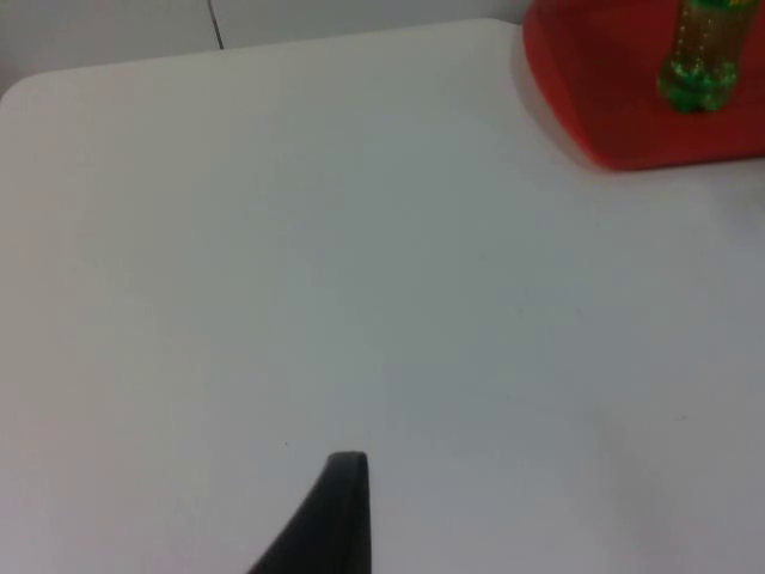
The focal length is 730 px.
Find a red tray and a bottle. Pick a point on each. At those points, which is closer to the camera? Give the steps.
Red tray: pixel (595, 53), depth: about 68.6 cm
Bottle: pixel (699, 71), depth: about 58.7 cm
Compare the depths: 58.7 < 68.6
Answer: bottle
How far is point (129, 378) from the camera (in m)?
0.485
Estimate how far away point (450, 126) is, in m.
0.638
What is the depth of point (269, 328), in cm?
50.5
